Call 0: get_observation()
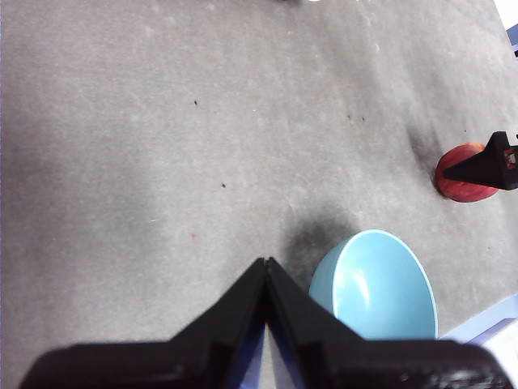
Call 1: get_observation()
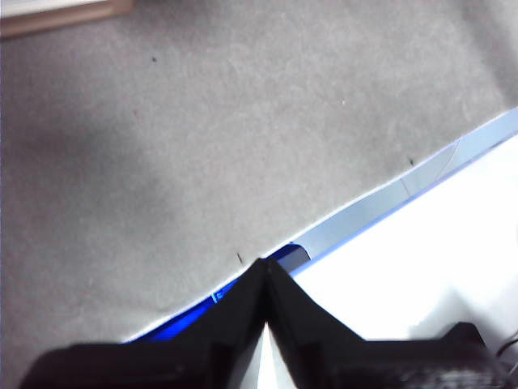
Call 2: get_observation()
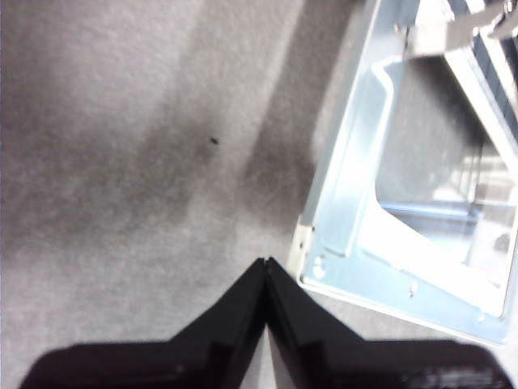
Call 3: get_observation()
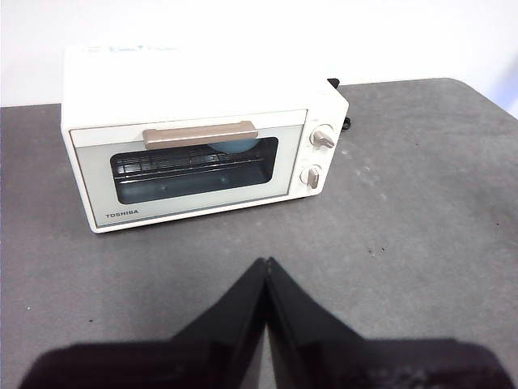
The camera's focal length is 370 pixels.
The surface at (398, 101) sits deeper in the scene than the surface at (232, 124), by 503mm.
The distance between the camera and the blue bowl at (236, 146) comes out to 500mm.
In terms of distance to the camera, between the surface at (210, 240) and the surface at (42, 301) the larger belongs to the surface at (210, 240).
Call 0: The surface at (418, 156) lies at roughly 474mm from the camera.
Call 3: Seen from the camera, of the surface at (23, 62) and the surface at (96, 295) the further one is the surface at (23, 62).
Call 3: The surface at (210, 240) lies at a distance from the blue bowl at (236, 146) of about 152mm.
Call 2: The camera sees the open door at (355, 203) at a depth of 150mm.
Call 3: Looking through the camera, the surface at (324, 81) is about 533mm away.
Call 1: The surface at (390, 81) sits 406mm from the camera.
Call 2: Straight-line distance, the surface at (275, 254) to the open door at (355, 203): 49mm.
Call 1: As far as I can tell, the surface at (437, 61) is 444mm from the camera.
